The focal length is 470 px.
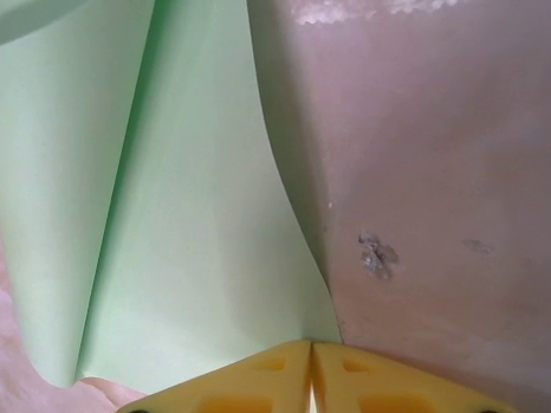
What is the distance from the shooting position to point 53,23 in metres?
0.066

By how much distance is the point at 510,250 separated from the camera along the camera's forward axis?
0.062 metres

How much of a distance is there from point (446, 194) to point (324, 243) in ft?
0.075

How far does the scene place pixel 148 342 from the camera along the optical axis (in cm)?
11.4

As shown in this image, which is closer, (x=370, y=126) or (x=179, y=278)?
(x=370, y=126)

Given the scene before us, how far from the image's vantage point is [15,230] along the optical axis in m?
0.093

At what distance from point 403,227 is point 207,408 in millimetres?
39

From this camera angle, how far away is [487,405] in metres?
0.064

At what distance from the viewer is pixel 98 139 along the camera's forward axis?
3.16 inches

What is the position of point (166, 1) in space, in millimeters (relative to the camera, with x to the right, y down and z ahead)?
(-16, -31, 70)

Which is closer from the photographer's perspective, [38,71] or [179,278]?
[38,71]

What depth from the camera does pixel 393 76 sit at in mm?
60

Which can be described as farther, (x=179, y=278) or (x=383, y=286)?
(x=179, y=278)

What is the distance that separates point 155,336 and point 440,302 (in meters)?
0.068

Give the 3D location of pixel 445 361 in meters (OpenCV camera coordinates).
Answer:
(0.028, 0.026, 0.075)

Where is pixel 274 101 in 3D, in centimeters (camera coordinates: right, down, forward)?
(0.0, -1.6, 7.1)

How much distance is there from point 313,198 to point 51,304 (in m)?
0.067

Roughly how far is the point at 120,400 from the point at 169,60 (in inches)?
4.40

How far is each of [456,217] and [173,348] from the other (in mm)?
74

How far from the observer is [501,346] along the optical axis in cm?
6.8

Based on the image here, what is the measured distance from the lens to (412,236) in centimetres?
6.9
